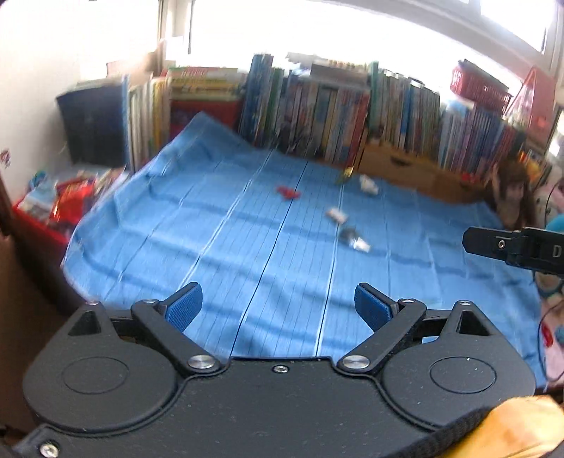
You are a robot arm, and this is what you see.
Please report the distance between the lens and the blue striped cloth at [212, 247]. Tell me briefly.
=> 0.451 m from the camera.
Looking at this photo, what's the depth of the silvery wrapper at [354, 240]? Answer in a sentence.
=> It's 0.509 m away.
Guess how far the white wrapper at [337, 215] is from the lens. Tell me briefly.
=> 0.555 m.
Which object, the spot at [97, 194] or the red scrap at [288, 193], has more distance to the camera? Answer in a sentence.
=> The red scrap at [288, 193] is the farther one.
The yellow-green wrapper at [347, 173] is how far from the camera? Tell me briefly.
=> 0.677 m from the camera.
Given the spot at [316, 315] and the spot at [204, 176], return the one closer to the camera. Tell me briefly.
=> Should be the spot at [316, 315].
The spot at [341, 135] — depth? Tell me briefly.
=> Depth: 0.741 m.
